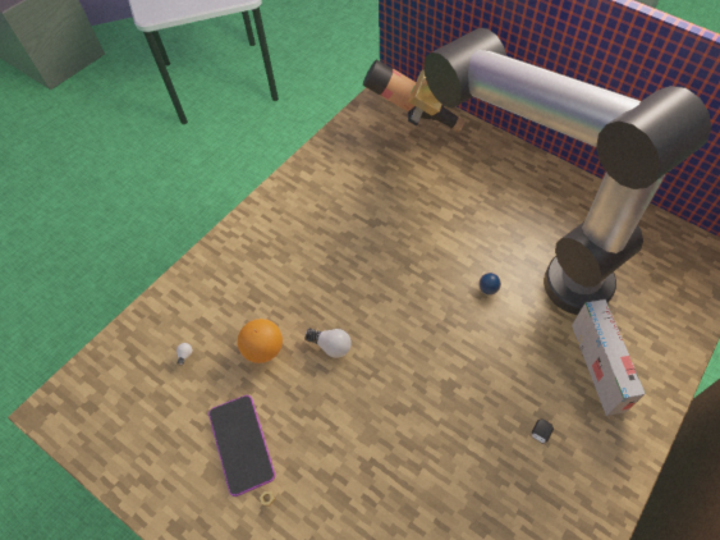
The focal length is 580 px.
closer to camera: the plug at <542, 430> or the bottle at <403, 92>?
The plug.

What's the length of the vector from the ball at <490, 283> to the bottle at <403, 92>?
0.440 metres.

I'd like the distance from the camera to the phone at <241, 445>.
0.977 metres.

Measure how far the phone at <241, 445> and the plug at <542, 430> are from each other.
0.500 metres.

